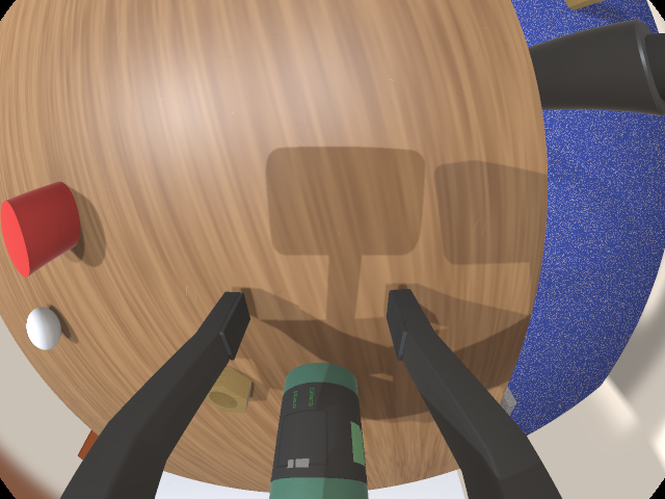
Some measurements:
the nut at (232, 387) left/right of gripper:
Left
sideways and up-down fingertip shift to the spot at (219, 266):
Left 4.8 centimetres; up 1.6 centimetres
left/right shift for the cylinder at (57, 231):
Left 15.3 centimetres
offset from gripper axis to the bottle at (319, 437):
Right 0.2 centimetres; down 4.8 centimetres
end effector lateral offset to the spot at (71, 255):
Left 18.1 centimetres
